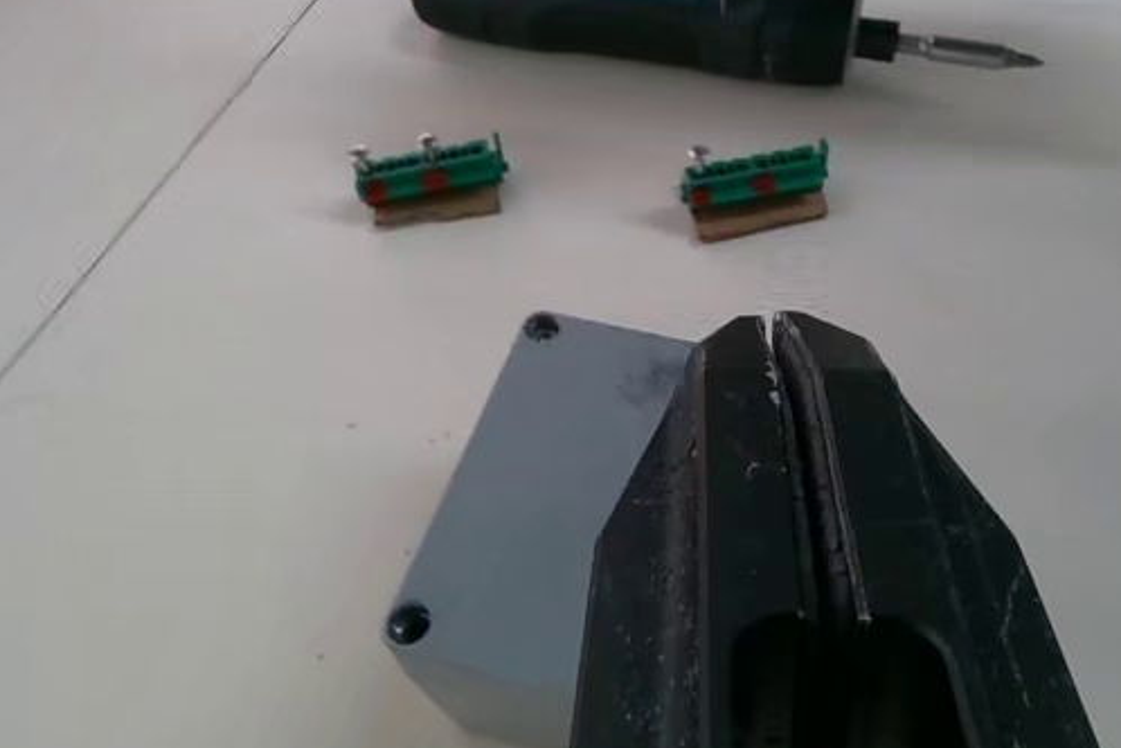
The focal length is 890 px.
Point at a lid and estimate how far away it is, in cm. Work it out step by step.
Pixel: (554, 483)
Opposite edges: (463, 723), (591, 322)
Size in the image = √((591 - 463)² + (723 - 322)²) = 421 px
True size ≈ 8.5 cm
Depth = focal length × true size / size in the image = 890 × 8.5 / 421 = 18.0 cm
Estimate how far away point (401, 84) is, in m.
0.350
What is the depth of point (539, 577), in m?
0.159
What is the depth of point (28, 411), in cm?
25.3
